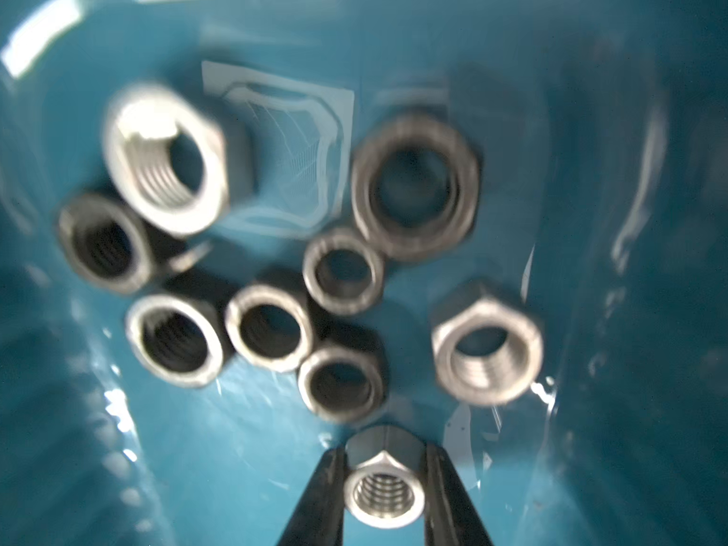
Operator: Operator question: how far should I jog the arm left/right and up/down to center on the silver nut at (383, 487)? Roughly is fine.
Robot: Left 2 mm; down 3 mm.
